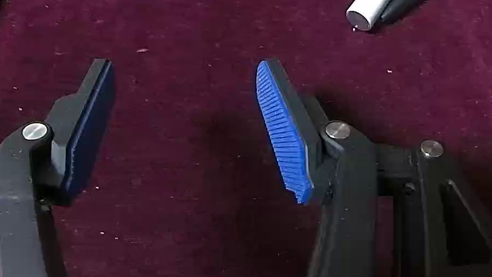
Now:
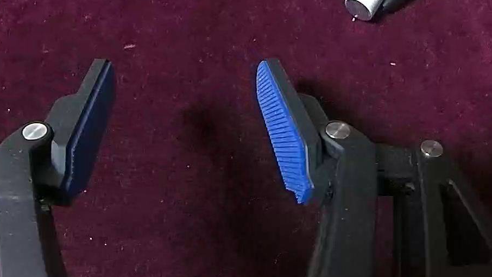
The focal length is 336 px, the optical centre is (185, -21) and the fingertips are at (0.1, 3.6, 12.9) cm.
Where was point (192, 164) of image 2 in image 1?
[201, 165]
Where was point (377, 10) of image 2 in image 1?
[376, 21]
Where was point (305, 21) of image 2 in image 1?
[309, 31]
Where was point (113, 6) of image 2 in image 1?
[125, 12]
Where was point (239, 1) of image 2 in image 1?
[248, 11]
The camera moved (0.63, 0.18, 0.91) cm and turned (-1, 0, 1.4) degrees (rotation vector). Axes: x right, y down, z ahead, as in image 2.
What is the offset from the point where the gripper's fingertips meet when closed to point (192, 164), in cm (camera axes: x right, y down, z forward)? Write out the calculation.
In image 1: (201, 165)
Lens distortion: too large to triangulate
Depth: about 12.5 cm
Right of the camera: about 0.3 cm
Down from the camera: about 7.7 cm
From the fingertips = (right, down, depth) - fingertips = (0.3, 7.7, 12.5) - (0.1, 3.6, 12.9) = (0.2, 4.1, -0.4) cm
Is that point where the fingertips would close? no
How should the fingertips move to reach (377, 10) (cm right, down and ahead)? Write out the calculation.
In image 1: (376, 21)
Lens distortion: too large to triangulate
Depth: about 13.6 cm
Right of the camera: about 8.8 cm
Down from the camera: about 1.4 cm
From the fingertips = (right, down, depth) - fingertips = (8.8, 1.4, 13.6) - (0.1, 3.6, 12.9) = (8.7, -2.2, 0.7) cm
Is that point where the fingertips would close? no
